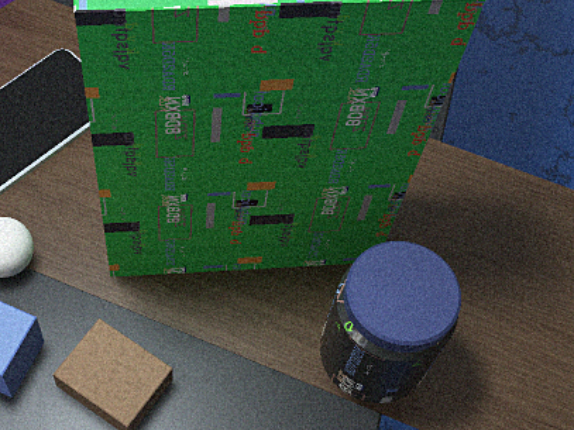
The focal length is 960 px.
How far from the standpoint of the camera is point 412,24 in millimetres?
479

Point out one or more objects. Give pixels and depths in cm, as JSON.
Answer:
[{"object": "ball", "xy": [2, 247], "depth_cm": 64.0}, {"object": "box", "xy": [113, 377], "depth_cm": 62.1}]

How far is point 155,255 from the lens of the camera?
0.660 meters

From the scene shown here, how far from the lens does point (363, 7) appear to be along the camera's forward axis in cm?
46.3

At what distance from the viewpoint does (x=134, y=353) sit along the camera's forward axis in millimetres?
631

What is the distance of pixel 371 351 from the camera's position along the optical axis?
58.3 centimetres

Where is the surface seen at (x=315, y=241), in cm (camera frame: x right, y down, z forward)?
(1.9, 1.9, 66.9)

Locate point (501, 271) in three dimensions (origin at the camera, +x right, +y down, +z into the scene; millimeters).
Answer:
(157, 42, 718)

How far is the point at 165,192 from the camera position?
58.8 cm

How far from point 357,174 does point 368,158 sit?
1.8 centimetres

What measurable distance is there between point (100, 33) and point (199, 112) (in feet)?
0.273

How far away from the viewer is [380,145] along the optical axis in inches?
22.49

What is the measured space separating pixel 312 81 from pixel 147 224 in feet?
0.563

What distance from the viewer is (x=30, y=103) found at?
2.425 feet
